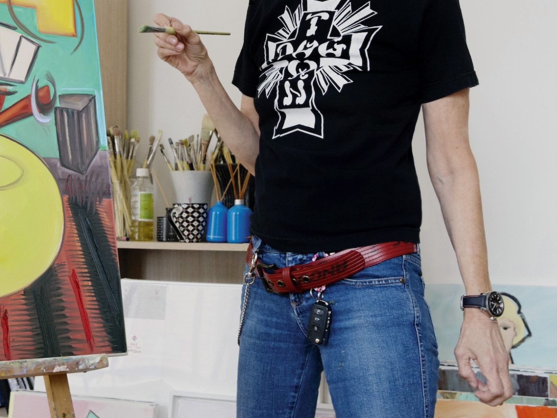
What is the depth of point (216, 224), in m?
2.174
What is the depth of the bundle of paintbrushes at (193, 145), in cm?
230.3
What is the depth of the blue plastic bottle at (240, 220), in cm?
212.7
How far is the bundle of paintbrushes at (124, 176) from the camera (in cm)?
234.2
